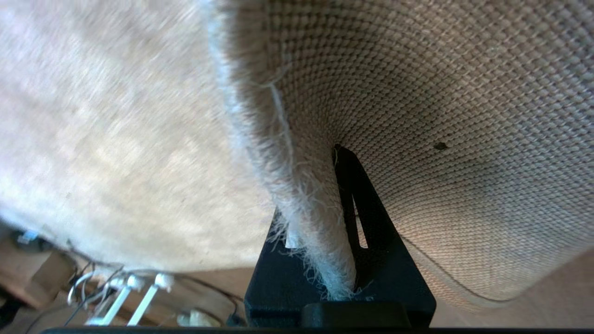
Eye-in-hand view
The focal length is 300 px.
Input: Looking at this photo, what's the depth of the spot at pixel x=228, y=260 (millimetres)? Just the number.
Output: 625
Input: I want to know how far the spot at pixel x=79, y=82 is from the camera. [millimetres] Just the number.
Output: 334
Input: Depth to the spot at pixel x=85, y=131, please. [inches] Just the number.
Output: 16.0
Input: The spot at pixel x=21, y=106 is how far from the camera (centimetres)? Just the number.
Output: 40.9
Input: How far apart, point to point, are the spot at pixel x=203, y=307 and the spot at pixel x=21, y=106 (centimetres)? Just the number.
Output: 88.2
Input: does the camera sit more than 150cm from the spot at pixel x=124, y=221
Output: No
